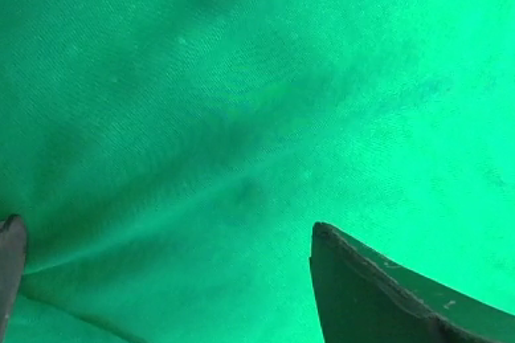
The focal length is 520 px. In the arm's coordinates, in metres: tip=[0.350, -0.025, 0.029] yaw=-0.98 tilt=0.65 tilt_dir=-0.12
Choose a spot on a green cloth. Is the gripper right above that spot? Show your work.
Green cloth: pixel (180, 57)
Spot straight below the gripper: (149, 216)
Gap right in the picture ≈ 0.011 m
Gap up in the picture ≈ 0.047 m
Picture right, in the arm's axes = (cos(yaw), sin(yaw)) = (cos(-0.98), sin(-0.98)) = (0.557, -0.830)
Picture up, in the arm's axes = (-sin(yaw), cos(yaw)) = (0.830, 0.557)
Move = gap right × picture right + gap up × picture up = 0.011 × (0.557, -0.830) + 0.047 × (0.830, 0.557) = (0.045, 0.017) m
New position = tip + move = (0.350, -0.025) + (0.045, 0.017) = (0.395, -0.008) m
Length of the move = √(0.045² + 0.017²) = 0.048 m
Lined up (within 0.02 m)? 0.048 ≥ 0.02, so no
